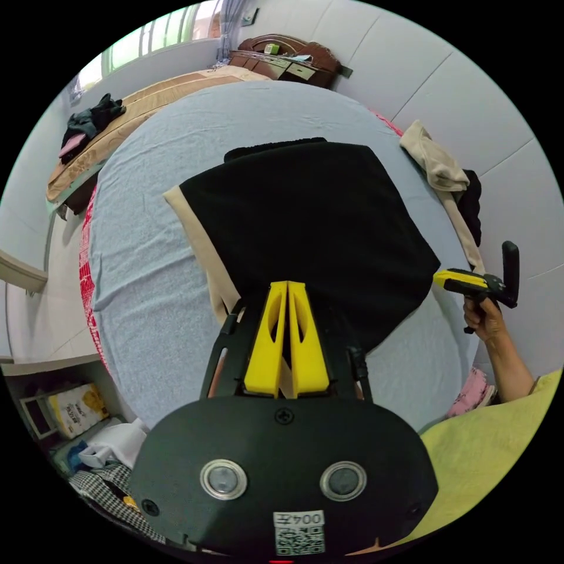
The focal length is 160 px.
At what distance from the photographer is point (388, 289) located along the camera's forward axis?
0.223 meters

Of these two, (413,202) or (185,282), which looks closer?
(185,282)

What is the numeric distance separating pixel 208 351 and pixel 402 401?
0.341 meters

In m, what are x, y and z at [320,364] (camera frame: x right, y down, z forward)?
(0.016, 0.035, 0.069)

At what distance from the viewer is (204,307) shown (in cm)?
18.2

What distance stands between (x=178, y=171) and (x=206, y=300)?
0.748 feet

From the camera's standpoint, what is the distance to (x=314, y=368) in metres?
0.068

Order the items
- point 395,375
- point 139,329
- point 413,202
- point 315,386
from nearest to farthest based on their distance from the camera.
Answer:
point 315,386 → point 139,329 → point 395,375 → point 413,202

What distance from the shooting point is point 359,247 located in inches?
8.51

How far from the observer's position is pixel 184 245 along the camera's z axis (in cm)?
18.8

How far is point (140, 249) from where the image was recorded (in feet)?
0.565

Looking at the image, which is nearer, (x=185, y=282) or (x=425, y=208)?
(x=185, y=282)

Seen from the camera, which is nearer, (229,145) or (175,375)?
(175,375)

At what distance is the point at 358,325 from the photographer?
207mm

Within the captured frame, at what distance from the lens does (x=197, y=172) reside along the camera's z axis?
0.211 m

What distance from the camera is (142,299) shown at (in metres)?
0.164

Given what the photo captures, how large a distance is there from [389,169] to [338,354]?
1.641 feet

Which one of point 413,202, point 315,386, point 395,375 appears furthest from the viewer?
point 413,202

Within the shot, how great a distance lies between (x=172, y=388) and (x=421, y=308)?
1.407 ft

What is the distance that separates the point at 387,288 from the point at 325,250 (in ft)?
0.384

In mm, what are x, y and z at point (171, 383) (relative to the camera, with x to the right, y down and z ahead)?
(-138, 118, 153)

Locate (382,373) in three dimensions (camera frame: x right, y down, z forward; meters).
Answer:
(0.155, 0.136, 0.216)
